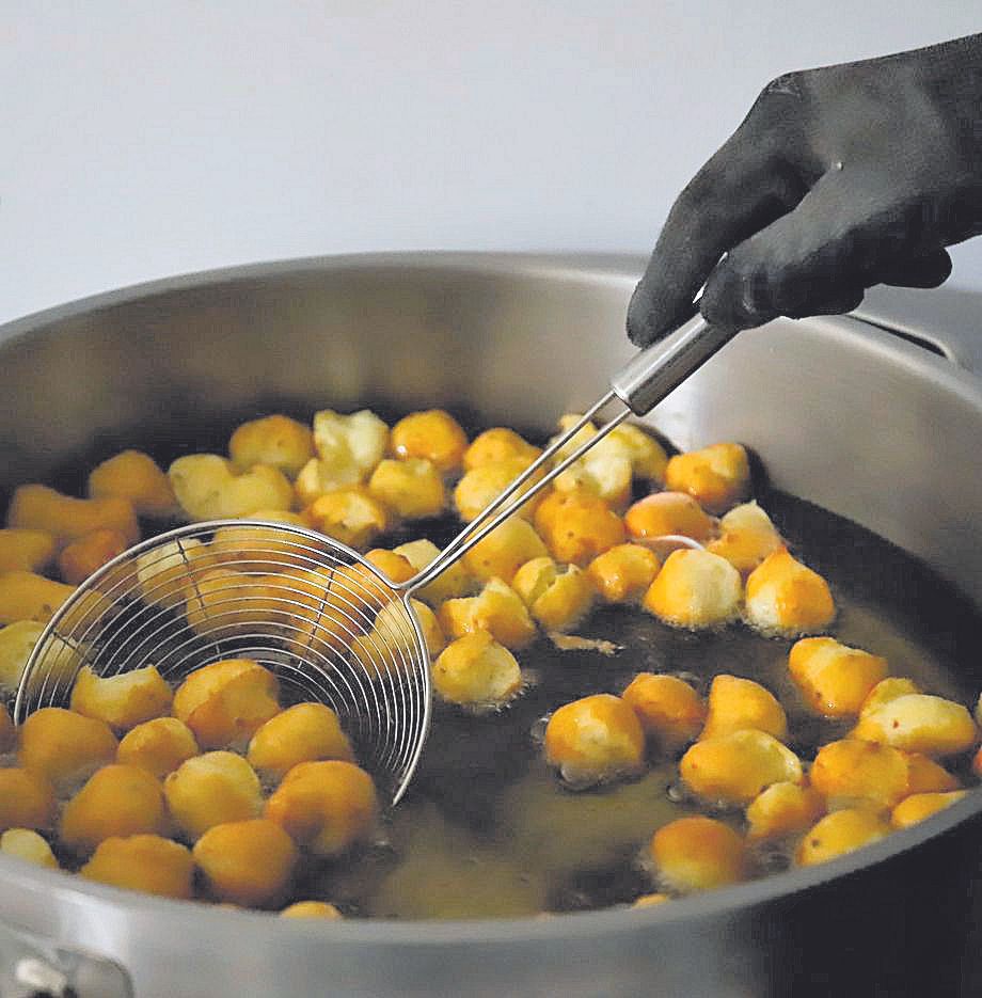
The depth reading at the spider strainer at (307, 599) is 30.9 inches.
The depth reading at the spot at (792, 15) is 32.6 inches.
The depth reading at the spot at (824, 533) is 32.5 inches.
